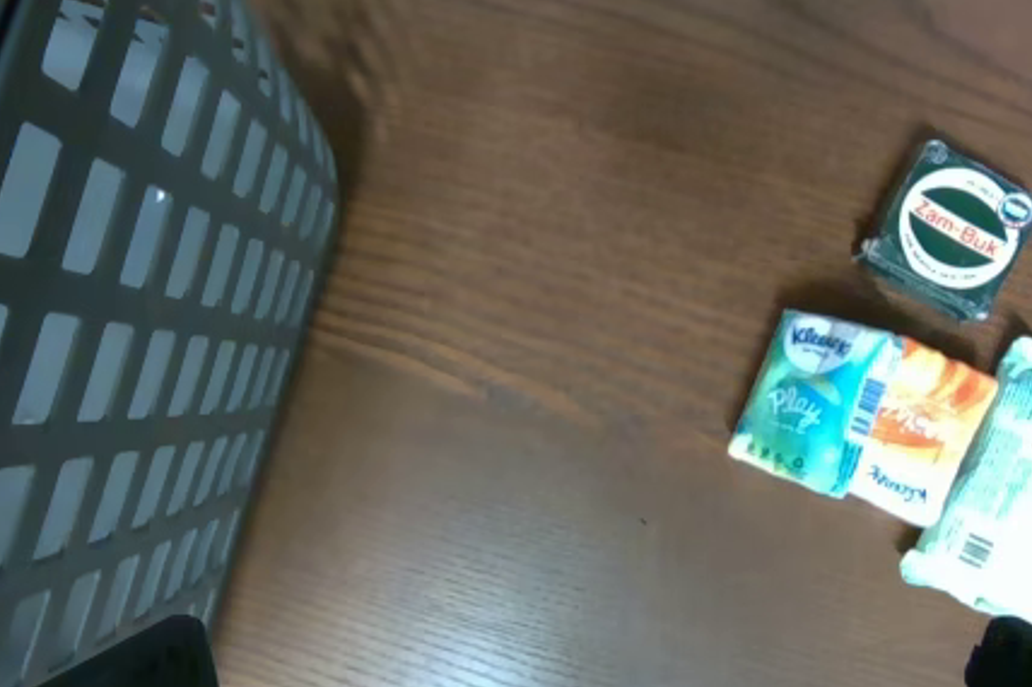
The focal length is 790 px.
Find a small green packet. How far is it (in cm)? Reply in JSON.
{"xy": [960, 215], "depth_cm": 35.8}
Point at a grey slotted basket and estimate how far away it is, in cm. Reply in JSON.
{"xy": [30, 473], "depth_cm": 18.7}
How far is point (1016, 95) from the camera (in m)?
0.385
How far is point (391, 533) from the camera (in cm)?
38.2
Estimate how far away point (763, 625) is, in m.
0.377
